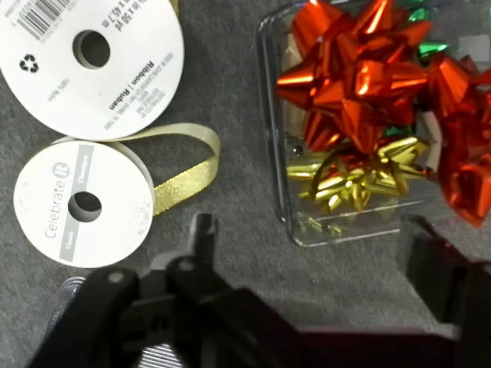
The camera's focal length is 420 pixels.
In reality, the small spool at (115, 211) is 0.083 metres wide.
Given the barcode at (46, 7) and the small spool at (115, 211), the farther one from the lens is the small spool.
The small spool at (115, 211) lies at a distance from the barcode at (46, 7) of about 0.118 metres.
